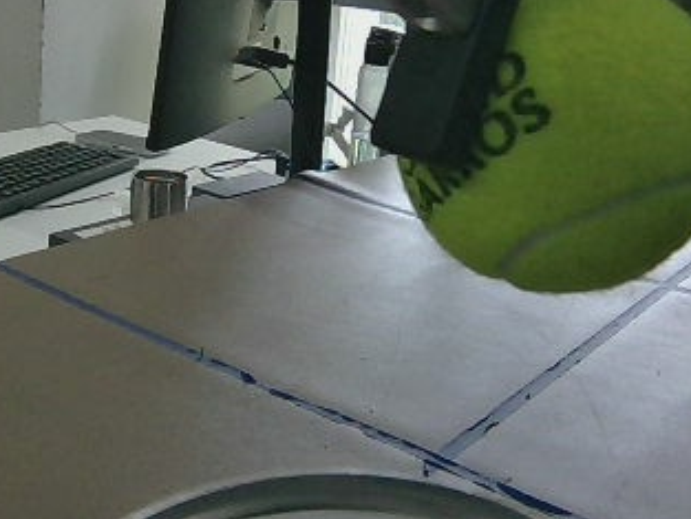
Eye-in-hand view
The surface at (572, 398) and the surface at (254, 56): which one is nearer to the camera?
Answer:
the surface at (572, 398)
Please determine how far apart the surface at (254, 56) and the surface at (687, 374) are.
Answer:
70.1 cm
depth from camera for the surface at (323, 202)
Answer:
104.5 cm
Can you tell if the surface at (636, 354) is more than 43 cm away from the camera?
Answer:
yes
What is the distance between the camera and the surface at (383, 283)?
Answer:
84.0 cm
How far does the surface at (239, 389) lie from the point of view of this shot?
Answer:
63.7 cm
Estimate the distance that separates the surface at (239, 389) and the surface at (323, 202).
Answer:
43.4 cm
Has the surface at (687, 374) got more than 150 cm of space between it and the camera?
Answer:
no
